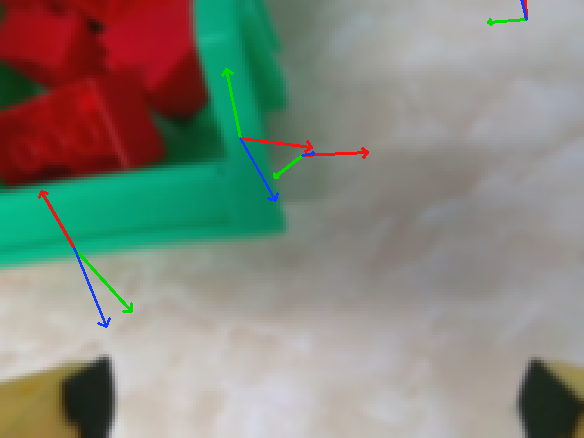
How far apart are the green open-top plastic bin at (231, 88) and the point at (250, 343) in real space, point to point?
9.6 centimetres
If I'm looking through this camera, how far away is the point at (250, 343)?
17.8 centimetres
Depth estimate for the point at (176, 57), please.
16.5 centimetres
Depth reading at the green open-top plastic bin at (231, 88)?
12.2 centimetres
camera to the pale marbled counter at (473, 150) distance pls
17.1 centimetres
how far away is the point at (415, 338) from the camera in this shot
16.5 centimetres
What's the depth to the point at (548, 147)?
16.6 centimetres
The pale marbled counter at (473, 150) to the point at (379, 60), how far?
5.0 centimetres
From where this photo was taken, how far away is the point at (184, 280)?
18.7 centimetres
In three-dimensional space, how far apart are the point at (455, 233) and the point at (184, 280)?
10.1 centimetres
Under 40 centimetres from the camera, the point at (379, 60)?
yes
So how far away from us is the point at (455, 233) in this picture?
16.8 centimetres
